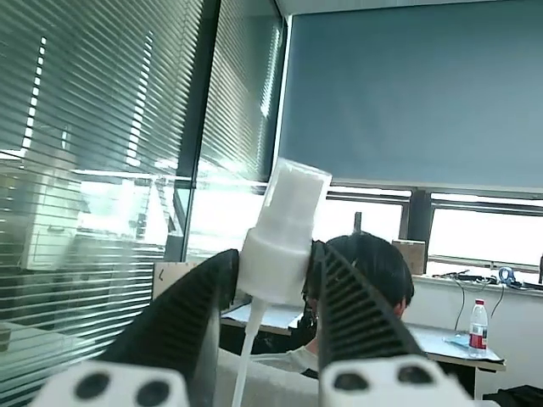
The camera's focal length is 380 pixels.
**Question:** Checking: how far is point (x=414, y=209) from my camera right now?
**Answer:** 2528 mm, roughly.

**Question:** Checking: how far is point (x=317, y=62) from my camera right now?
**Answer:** 2347 mm, roughly.

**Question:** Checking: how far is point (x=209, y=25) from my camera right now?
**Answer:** 1605 mm, roughly.

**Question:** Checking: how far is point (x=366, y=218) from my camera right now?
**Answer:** 2609 mm, roughly.

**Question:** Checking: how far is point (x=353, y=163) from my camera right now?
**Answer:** 2241 mm, roughly.

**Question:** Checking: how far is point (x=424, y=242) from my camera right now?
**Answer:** 2486 mm, roughly.

